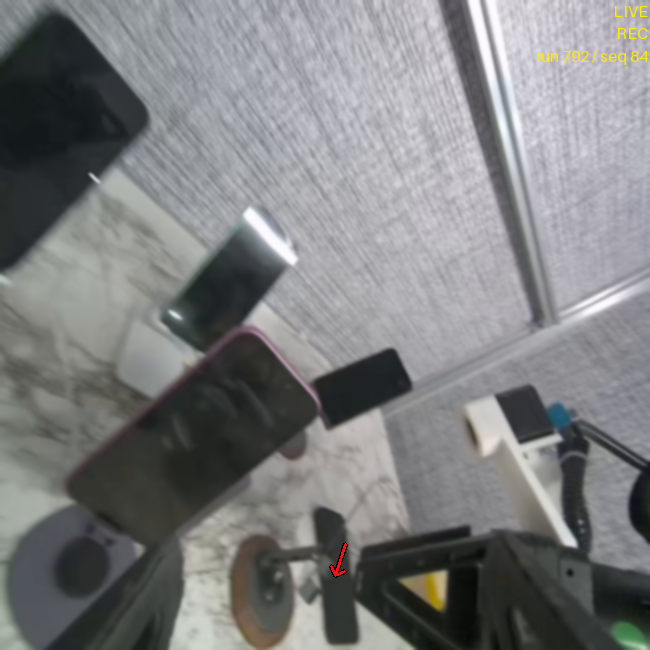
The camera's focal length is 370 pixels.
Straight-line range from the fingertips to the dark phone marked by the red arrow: 43 cm.
